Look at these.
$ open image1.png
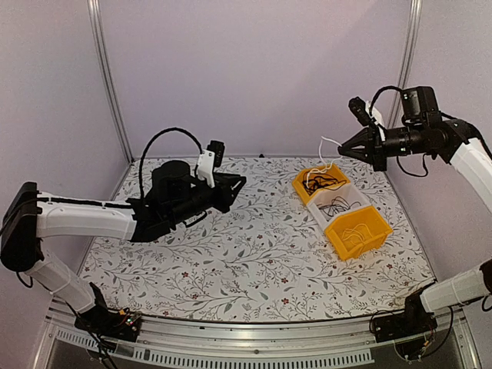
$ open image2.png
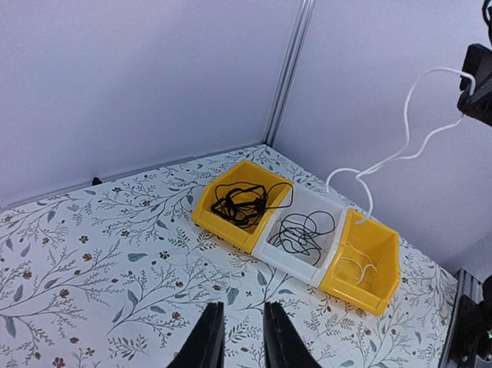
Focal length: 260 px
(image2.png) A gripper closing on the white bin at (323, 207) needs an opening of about 11.7 cm.
